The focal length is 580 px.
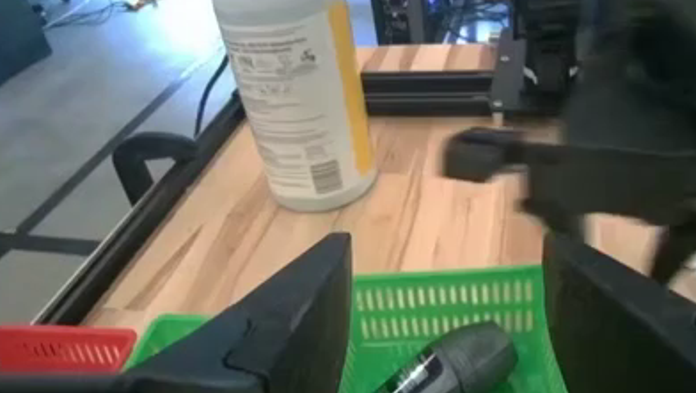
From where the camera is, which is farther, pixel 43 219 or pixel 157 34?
pixel 157 34

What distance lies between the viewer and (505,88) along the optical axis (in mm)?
611

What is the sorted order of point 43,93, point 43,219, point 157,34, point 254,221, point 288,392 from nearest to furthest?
point 288,392 → point 254,221 → point 43,219 → point 43,93 → point 157,34

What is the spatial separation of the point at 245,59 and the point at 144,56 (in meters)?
3.090

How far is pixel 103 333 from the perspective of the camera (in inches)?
15.67

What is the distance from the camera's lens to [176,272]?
20.28 inches

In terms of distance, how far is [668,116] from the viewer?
20.3cm

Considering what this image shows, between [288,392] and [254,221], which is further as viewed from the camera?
[254,221]

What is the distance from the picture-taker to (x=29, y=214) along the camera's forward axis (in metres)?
2.242

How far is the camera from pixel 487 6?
2.595 meters

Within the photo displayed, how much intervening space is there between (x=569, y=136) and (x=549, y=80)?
0.394 metres

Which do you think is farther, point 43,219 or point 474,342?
point 43,219

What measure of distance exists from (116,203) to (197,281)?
5.993 feet

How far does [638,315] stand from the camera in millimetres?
71

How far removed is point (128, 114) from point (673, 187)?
2.803 metres

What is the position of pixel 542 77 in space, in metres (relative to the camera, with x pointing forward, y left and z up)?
(0.577, -0.203, 0.124)

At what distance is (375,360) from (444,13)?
2367mm

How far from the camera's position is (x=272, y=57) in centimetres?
44.9

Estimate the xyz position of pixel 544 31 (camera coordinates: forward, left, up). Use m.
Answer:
(0.543, -0.194, 0.163)

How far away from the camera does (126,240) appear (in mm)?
545

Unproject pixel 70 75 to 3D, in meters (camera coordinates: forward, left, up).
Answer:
(3.232, 1.505, 0.663)

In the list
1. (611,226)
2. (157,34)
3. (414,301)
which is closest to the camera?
(414,301)
